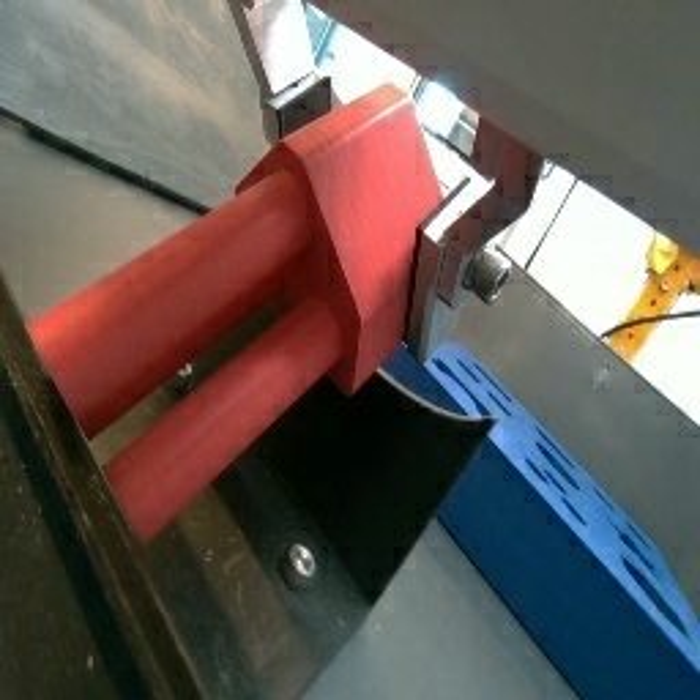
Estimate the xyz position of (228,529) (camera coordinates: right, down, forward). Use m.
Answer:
(-0.036, 0.043, 0.136)

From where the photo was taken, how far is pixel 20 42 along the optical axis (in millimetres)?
245

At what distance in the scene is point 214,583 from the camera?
0.119 meters

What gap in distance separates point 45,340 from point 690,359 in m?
2.353

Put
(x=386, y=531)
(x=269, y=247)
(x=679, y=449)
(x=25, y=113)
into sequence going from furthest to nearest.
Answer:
(x=679, y=449) → (x=25, y=113) → (x=386, y=531) → (x=269, y=247)

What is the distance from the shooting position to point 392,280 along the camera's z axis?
0.363 ft

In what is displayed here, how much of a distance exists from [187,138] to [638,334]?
0.552 metres

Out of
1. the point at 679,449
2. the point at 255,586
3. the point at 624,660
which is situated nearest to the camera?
the point at 255,586

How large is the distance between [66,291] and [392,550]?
15.3 centimetres

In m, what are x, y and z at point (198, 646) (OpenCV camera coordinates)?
(-0.035, 0.055, 0.104)

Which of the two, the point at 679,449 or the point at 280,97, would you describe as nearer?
the point at 280,97

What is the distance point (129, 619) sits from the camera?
2.65 inches

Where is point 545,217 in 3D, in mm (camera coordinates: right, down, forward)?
(824, -403, 1718)

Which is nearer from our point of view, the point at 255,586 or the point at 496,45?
the point at 496,45

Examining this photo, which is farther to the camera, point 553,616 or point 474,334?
point 474,334

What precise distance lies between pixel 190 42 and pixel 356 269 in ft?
1.129

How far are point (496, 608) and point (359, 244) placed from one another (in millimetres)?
195

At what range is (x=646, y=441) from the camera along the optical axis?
0.476 metres

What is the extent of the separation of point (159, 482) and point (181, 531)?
40mm

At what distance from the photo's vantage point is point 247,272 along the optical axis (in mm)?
94

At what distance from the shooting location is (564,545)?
22.8 cm

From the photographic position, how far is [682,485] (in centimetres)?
45.8

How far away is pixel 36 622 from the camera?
0.092 meters
